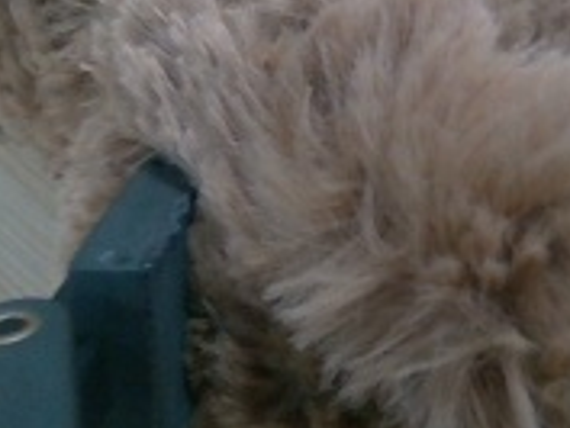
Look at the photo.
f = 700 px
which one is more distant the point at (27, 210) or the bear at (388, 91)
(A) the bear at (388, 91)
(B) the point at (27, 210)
B
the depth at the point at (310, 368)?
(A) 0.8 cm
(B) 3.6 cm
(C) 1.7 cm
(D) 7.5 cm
D
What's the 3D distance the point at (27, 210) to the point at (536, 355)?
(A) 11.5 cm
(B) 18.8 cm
B
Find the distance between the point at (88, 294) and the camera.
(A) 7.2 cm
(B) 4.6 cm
A
